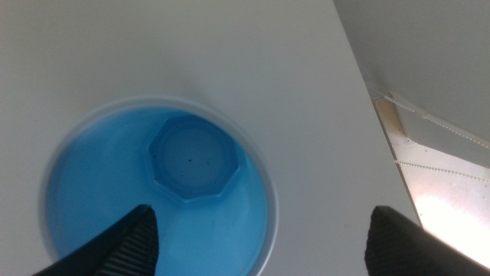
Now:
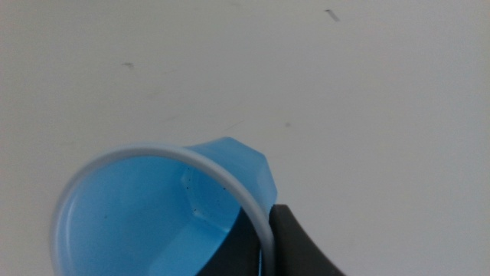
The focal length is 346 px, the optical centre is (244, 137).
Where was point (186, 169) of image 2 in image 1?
moved
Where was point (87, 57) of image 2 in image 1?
out of view
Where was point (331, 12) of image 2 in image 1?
out of view
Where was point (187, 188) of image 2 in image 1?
moved
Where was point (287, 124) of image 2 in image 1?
out of view
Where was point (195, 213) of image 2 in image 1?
moved
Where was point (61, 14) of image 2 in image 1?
out of view
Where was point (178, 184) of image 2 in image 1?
moved
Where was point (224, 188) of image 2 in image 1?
moved
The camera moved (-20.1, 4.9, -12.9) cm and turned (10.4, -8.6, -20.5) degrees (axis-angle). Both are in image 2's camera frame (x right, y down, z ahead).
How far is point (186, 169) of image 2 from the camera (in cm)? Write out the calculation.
In image 1: it moved, so can't triangulate
Estimated depth ≈ 20.2 cm
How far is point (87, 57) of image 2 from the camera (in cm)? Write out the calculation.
In image 1: out of view, so can't triangulate
Estimated depth ≈ 38.1 cm
